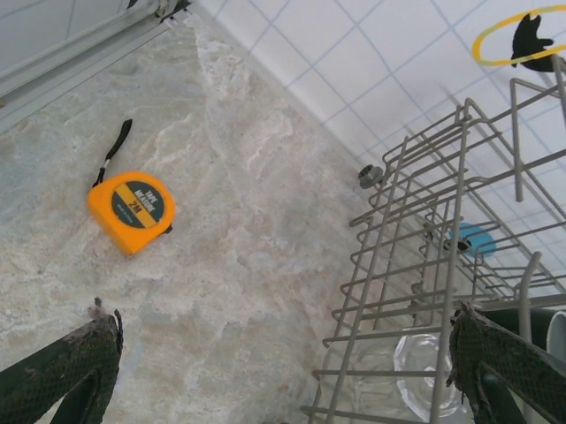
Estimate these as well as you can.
forward reach from the gripper tips to the tape measure seen at [133, 205]: 175 mm
lateral correction for the tape measure seen at [133, 205]: left
